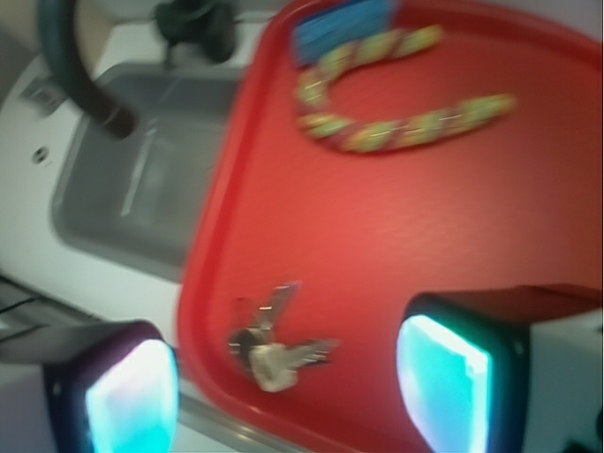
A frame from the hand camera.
Please verify whether the lens is less than 10cm from pixel (43, 153).
Answer: No
Please verify whether the lens is less than 10cm from pixel (457, 153).
Answer: No
Please verify whether the lens is less than 60cm from pixel (102, 252).
Answer: Yes
